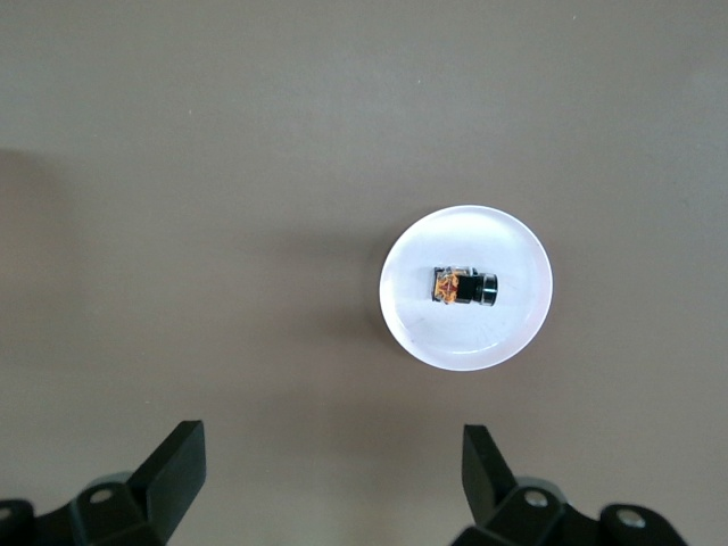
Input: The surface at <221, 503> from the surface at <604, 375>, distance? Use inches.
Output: ~19.8 inches
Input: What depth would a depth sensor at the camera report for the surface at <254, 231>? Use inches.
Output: ~19.0 inches
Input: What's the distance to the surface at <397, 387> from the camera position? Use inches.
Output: ~20.4 inches
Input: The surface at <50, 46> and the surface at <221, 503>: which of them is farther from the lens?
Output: the surface at <221, 503>
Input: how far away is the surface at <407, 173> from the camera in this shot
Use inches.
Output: ~18.2 inches
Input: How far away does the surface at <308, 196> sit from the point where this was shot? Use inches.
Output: ~18.6 inches
